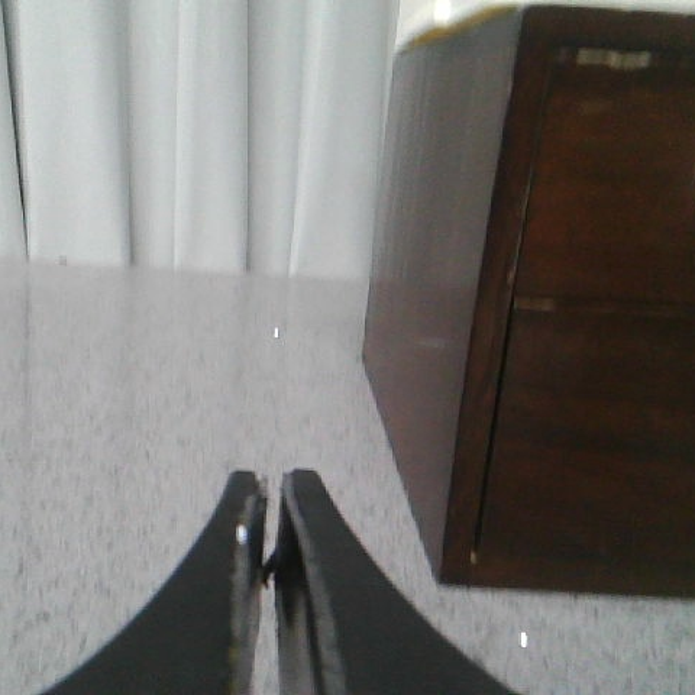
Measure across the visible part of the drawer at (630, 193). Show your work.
Actual span ~ 8.2 cm
Opposite edges: (626, 301), (636, 51)
Apparent span = sqrt((636 - 626)**2 + (301 - 51)**2) = 250 px
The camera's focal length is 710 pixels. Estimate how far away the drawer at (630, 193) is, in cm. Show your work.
Distance from the camera = focal length * actual span / apparent span = 710 * 8.2 / 250 = 23.3 cm
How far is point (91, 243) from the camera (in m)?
0.745
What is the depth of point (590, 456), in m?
0.265
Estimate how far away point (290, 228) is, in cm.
74.8
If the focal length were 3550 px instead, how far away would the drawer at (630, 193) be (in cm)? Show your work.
Distance from the camera = focal length * actual span / apparent span = 3550 * 8.2 / 250 = 116.4 cm
